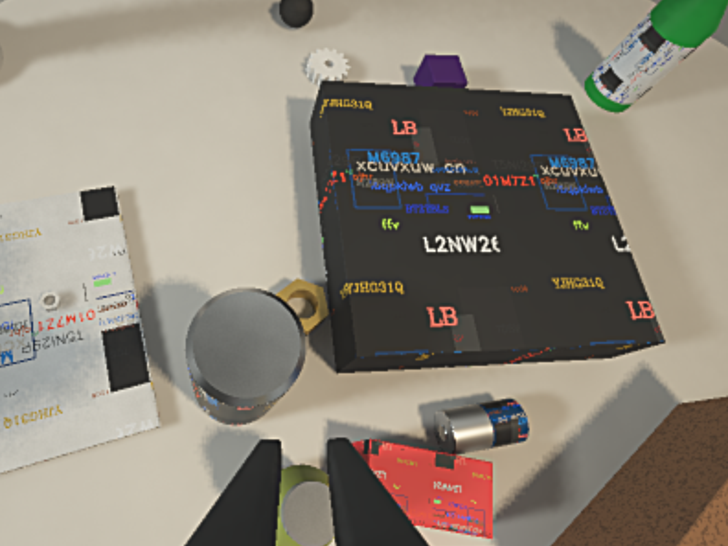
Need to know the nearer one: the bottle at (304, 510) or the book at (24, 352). the bottle
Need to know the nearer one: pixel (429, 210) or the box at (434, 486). the box at (434, 486)
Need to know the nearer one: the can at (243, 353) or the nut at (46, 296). the can
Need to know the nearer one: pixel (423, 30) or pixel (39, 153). pixel (39, 153)
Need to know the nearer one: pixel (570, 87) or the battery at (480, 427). the battery at (480, 427)
